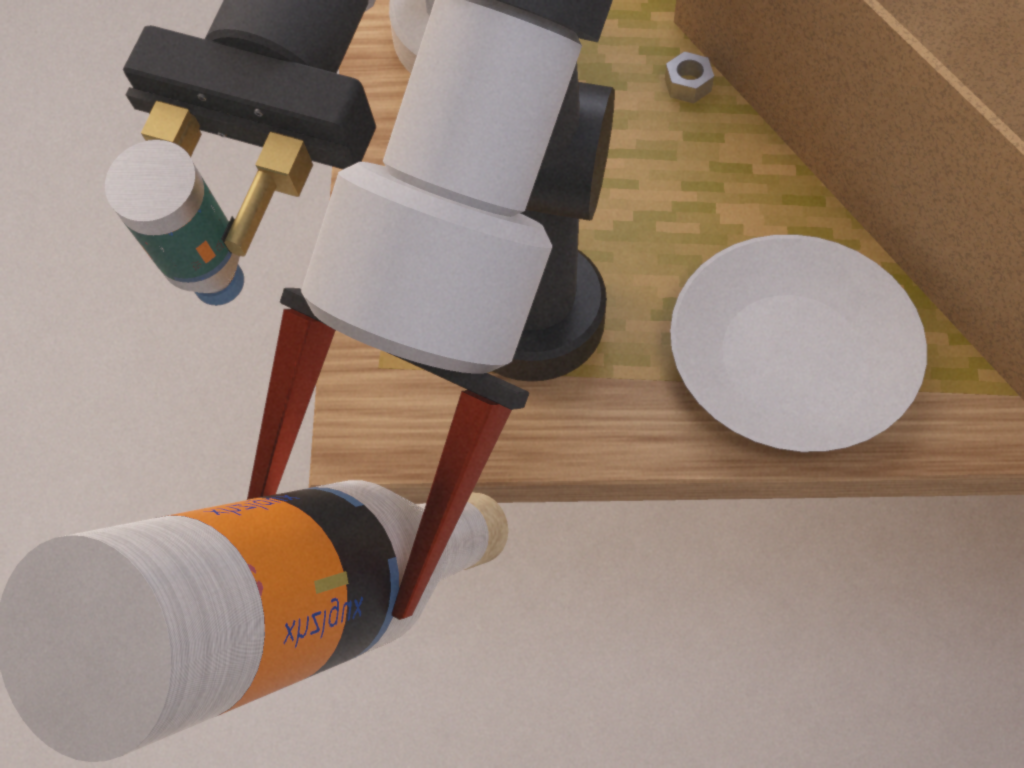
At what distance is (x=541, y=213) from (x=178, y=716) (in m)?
0.46

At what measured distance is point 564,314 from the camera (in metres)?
0.87

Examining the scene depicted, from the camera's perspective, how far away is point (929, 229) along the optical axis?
875 mm

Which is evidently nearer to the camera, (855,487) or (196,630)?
(196,630)

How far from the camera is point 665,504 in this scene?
5.886 ft

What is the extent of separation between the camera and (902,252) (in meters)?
0.92

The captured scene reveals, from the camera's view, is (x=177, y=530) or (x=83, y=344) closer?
(x=177, y=530)

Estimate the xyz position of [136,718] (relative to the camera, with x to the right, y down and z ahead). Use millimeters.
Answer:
(-97, 86, 344)

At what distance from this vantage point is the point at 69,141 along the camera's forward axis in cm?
212.4

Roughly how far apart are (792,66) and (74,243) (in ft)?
4.58

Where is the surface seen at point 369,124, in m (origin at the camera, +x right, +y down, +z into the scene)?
(-0.079, -0.144, 0.741)

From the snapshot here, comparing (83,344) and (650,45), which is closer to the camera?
(650,45)

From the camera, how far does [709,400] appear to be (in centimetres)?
85.4

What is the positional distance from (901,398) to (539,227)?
495 mm

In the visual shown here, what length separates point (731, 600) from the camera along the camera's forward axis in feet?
5.66

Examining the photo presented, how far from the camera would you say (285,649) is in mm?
386

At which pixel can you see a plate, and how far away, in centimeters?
(798, 343), 89.3 centimeters

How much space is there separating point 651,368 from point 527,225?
0.49 metres
